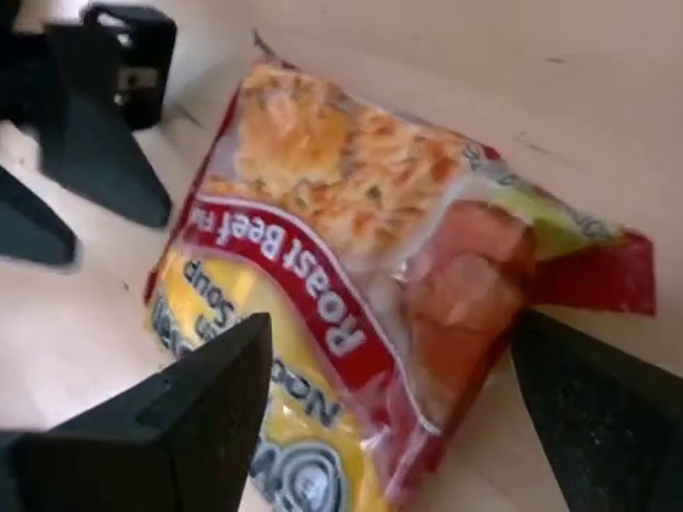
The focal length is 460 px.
So how far away from us is the spot at pixel (x=461, y=215) in this picture, in cm?
9.9

Can you tell how far the spot at pixel (x=659, y=464) is from the camera, in cm?
6.1

I need to know which of the spot at pixel (x=4, y=88) and the spot at pixel (x=174, y=87) is farther from the camera.
spot at pixel (x=174, y=87)

between the spot at pixel (x=211, y=480) and the spot at pixel (x=400, y=289) which is further from camera
spot at pixel (x=400, y=289)

From this vantage point, how far off is the spot at pixel (x=24, y=105), in cm?
18.1

How far is the spot at pixel (x=4, y=88) located from the spot at pixel (x=174, y=87), in cm?
7.5

distance the spot at pixel (x=24, y=105) and the spot at pixel (x=400, y=289)
Use cm.
17.0

Distance from the spot at pixel (x=659, y=464) to the spot at pixel (x=461, y=215), in cm?
5.6

